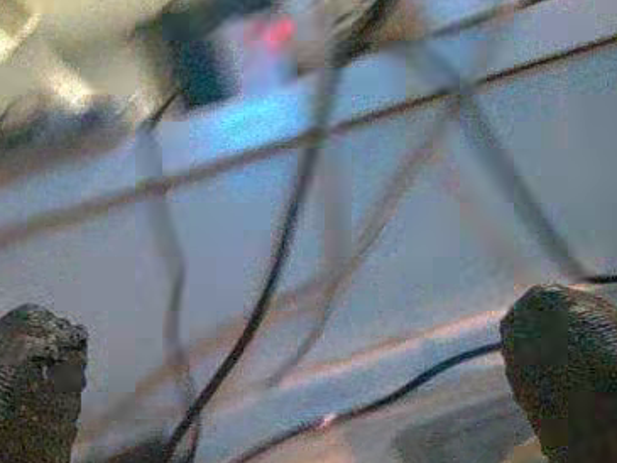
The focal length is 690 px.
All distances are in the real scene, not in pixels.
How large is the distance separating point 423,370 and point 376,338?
4.0 cm

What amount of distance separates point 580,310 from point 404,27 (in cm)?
41.4

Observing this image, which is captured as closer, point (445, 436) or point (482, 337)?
point (445, 436)

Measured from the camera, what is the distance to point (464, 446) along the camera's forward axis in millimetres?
396

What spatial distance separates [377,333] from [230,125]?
18.1 cm

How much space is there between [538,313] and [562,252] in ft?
1.447

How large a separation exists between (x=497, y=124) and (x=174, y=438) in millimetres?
310

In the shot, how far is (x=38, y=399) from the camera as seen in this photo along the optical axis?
0.077m

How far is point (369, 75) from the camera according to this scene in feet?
1.521

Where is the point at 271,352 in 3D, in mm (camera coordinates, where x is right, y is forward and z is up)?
(-28, 486, -88)

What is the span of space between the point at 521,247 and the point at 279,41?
23.1 cm

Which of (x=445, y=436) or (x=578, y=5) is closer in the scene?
(x=445, y=436)

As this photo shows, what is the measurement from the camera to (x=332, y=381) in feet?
1.596

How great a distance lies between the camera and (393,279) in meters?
0.493

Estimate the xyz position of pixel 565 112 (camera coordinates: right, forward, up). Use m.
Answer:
(0.179, 0.502, 0.082)

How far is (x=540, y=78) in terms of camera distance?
0.500 meters

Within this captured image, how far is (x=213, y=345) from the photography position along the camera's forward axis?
1.542 ft

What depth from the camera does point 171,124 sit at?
1.480ft

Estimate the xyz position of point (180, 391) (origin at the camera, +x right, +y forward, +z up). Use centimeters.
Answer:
(-9.1, 47.1, -11.4)

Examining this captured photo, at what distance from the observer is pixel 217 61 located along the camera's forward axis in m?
0.517
